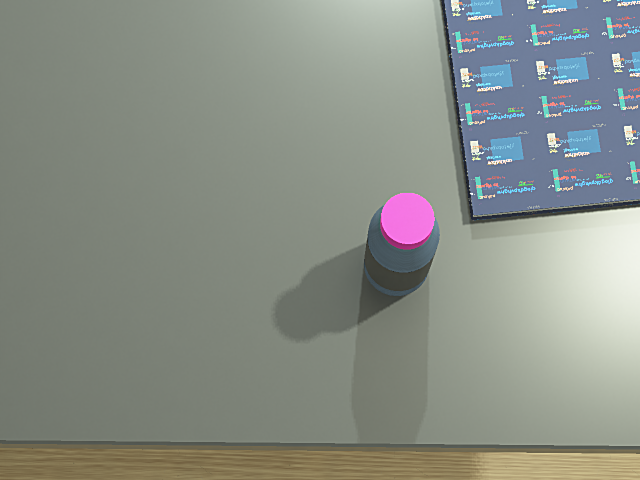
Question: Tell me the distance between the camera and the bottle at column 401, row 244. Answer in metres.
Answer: 0.783

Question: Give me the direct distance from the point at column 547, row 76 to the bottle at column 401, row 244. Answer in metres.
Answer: 0.197

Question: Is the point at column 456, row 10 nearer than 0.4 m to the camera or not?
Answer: no

